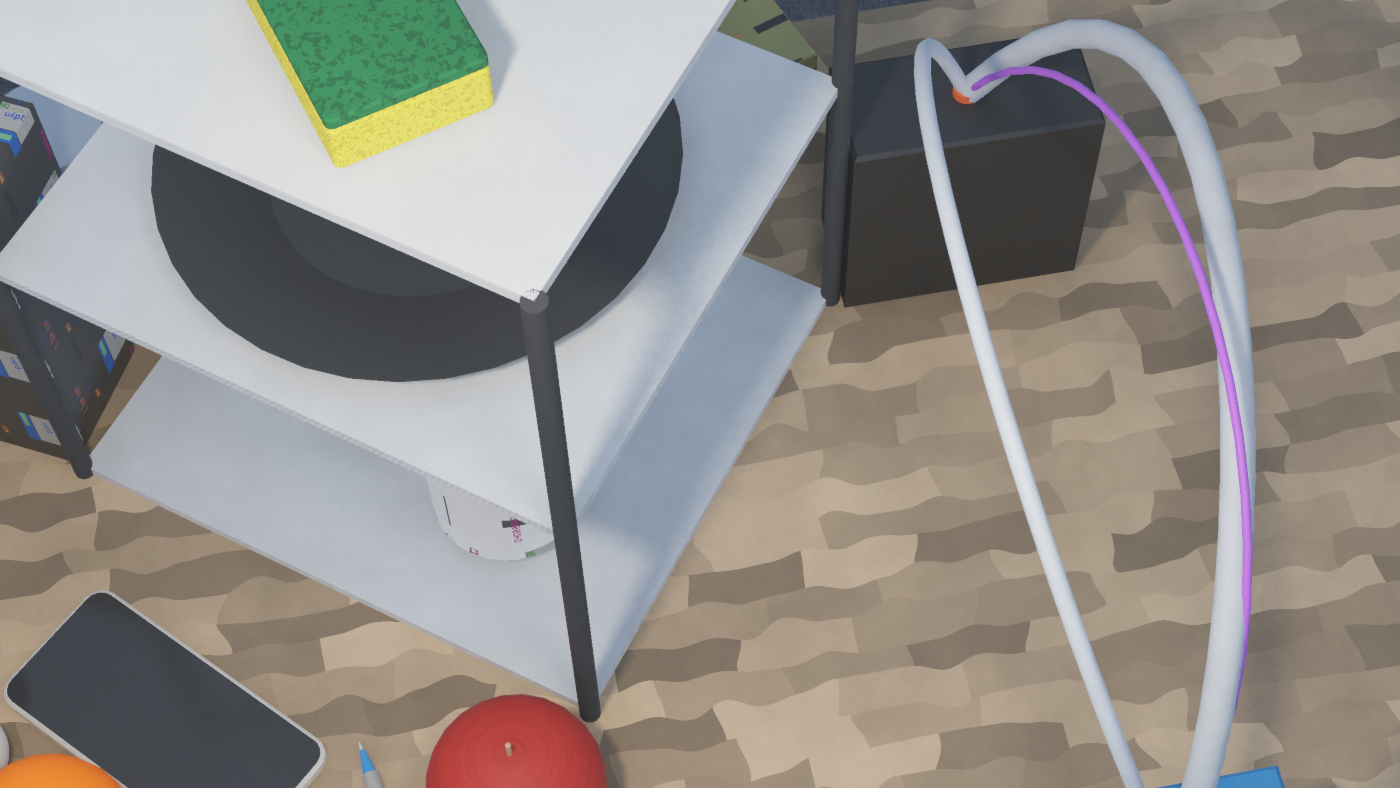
Range to the phone @ x=155, y=707? I need it in inches. Round it. Answer: Looks like 46 inches.
From where this photo was taken, how far away is the spot at x=118, y=281? I need it in inches. Round it. Answer: Estimated at 43 inches.
Looking at this photo, what's the depth of the spot at x=545, y=740? I need it in inches. Round it. Answer: Somewhere near 43 inches.
What is the true 3D distance from the spot at x=774, y=320 to the phone @ x=155, y=707? I need it in inches. Round it. Answer: About 15 inches, straight-line.
depth of the spot at x=774, y=320
I need it in inches. Round it. Answer: Its depth is about 51 inches.
